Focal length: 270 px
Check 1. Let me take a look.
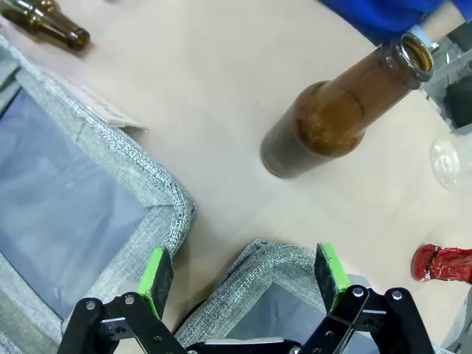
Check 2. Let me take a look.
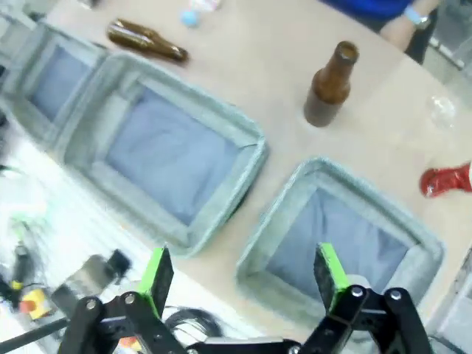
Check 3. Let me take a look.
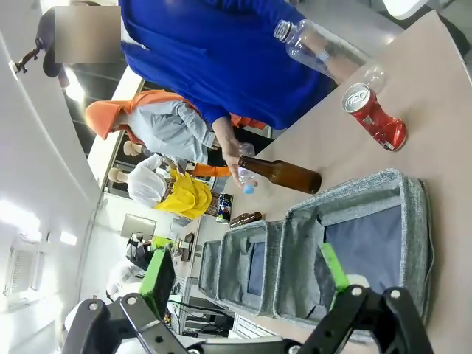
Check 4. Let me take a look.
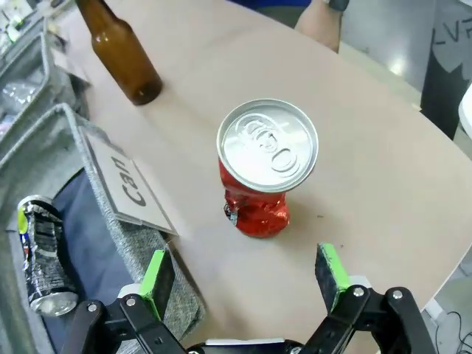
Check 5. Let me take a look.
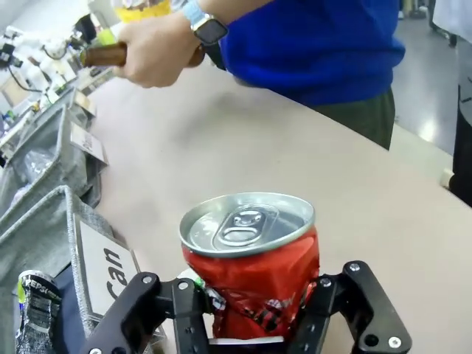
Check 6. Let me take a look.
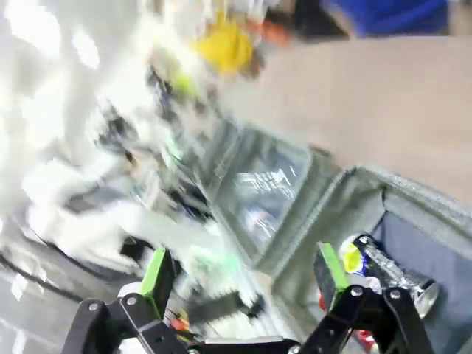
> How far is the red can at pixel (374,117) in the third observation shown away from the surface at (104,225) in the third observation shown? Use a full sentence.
Taking depth into account, the red can at pixel (374,117) in the third observation shown and the surface at (104,225) in the third observation shown are 616.0 cm apart.
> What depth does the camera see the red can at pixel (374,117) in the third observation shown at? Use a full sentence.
The distance from the camera to the red can at pixel (374,117) in the third observation shown is 35.0 cm.
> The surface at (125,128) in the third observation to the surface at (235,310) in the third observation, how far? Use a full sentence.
Taking depth into account, the surface at (125,128) in the third observation and the surface at (235,310) in the third observation are 126.0 cm apart.
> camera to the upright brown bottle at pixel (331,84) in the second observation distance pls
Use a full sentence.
The upright brown bottle at pixel (331,84) in the second observation has a depth from the camera of 29.9 cm.
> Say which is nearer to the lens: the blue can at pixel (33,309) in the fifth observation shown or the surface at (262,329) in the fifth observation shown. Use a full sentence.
Of the surface at (262,329) in the fifth observation shown and the blue can at pixel (33,309) in the fifth observation shown, the one nearer the lens is the surface at (262,329) in the fifth observation shown.
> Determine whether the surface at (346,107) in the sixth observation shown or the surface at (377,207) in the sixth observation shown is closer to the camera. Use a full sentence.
Looking at the surface at (346,107) in the sixth observation shown and the surface at (377,207) in the sixth observation shown, the camera sits closer to the surface at (377,207) in the sixth observation shown.
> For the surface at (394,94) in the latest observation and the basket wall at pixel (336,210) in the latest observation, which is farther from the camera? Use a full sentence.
From the camera's viewpoint, the farther of the surface at (394,94) in the latest observation and the basket wall at pixel (336,210) in the latest observation is the surface at (394,94) in the latest observation.
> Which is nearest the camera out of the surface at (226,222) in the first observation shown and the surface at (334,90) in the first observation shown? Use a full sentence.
Of the two, the surface at (226,222) in the first observation shown and the surface at (334,90) in the first observation shown, the one nearest the camera is the surface at (334,90) in the first observation shown.
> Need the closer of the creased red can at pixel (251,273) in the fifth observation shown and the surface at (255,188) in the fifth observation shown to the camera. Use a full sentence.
Looking at the creased red can at pixel (251,273) in the fifth observation shown and the surface at (255,188) in the fifth observation shown, what sits nearer the lens is the creased red can at pixel (251,273) in the fifth observation shown.
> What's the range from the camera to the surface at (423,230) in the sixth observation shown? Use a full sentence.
Judging by eye, the surface at (423,230) in the sixth observation shown is 26.3 cm from the camera.
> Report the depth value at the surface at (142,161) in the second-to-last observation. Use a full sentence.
Judging by eye, the surface at (142,161) in the second-to-last observation is 41.4 cm from the camera.
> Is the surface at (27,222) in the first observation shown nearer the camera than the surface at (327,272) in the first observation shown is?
nope
